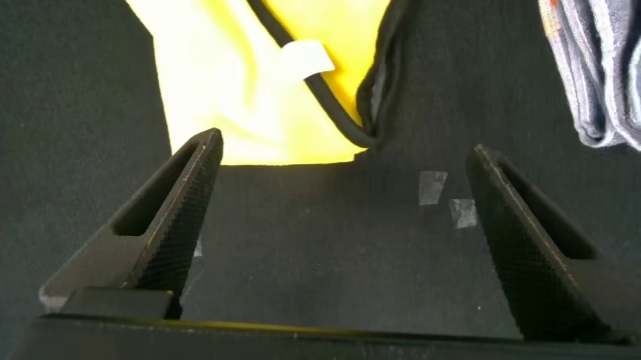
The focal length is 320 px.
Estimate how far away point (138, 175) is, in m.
0.257
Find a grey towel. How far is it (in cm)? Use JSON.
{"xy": [591, 26], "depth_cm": 21.2}
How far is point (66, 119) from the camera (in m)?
0.246
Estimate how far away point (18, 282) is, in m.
0.288
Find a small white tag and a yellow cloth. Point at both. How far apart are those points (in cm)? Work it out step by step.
Small white tag: at (305, 58), depth ~ 18.8 cm
Yellow cloth: at (230, 91), depth ~ 18.9 cm
Offset across the image ~ 4.8 cm
Depth offset = 18.9 - 18.8 = 0.1 cm
Total distance = sqrt(offset across the image**2 + depth offset**2) = sqrt(4.8**2 + 0.1**2) = 4.8 cm
